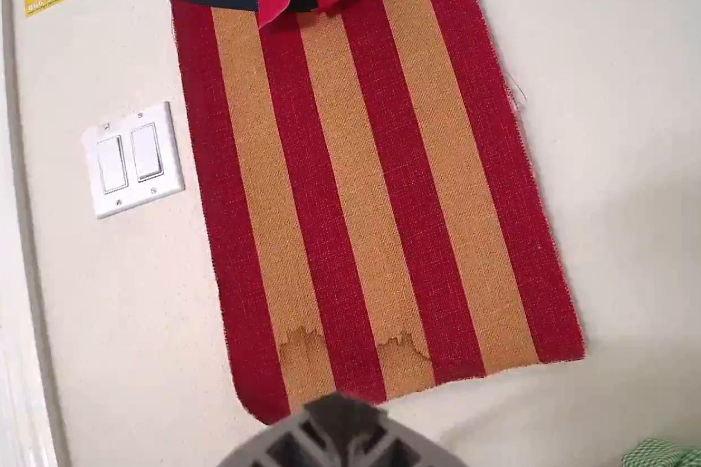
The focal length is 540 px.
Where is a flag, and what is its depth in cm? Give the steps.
Location: (387, 260)
Edge pixels: (195, 163), (501, 72)
Apparent size = sqrt((501 - 195)^2 + (163 - 72)^2) = 319 px
Actual size ≈ 34.1 cm
Distance = focal length * actual size / apparent size = 540 * 34.1 / 319 = 57.7 cm
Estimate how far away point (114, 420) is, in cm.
59.6
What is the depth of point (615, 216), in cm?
51.8
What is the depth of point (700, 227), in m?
0.500
